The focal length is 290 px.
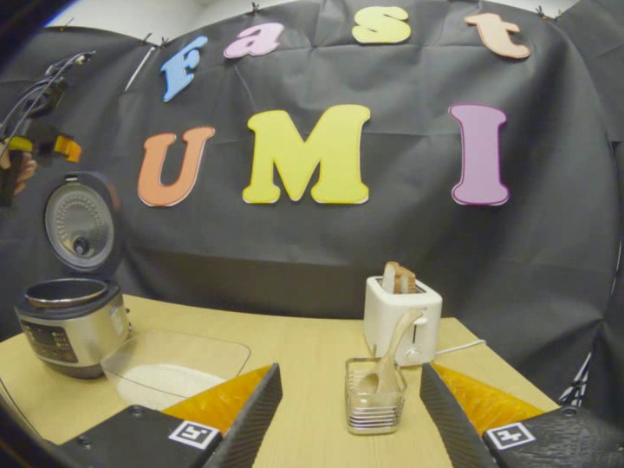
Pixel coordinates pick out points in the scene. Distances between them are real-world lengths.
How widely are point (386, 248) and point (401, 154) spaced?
0.872 ft

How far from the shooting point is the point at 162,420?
66mm

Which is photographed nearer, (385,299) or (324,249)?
(385,299)

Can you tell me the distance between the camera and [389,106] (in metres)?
0.668

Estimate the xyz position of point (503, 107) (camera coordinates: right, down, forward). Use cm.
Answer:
(47.8, -40.2, 55.3)

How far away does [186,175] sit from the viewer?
32.83 inches

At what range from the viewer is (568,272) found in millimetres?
507

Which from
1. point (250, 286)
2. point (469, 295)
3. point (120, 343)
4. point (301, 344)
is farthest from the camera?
point (250, 286)

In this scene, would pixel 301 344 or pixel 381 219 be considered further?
pixel 381 219

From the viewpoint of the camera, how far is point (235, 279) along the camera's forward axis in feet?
2.589

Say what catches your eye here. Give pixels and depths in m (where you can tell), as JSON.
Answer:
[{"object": "white toaster", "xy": [402, 315]}, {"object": "cooker", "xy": [72, 334]}, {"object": "wire chopstick holder", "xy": [373, 411]}, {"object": "wooden spoon", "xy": [393, 350], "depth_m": 0.354}]

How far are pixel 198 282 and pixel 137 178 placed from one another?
0.499m

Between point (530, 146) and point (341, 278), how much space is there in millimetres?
653

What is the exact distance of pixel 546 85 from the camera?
1.632ft

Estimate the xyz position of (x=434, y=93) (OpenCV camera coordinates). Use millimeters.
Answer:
(308, -442, 629)

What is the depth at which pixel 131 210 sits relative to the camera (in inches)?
34.54

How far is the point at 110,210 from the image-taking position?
47.2 cm

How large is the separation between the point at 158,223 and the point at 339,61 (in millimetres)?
806
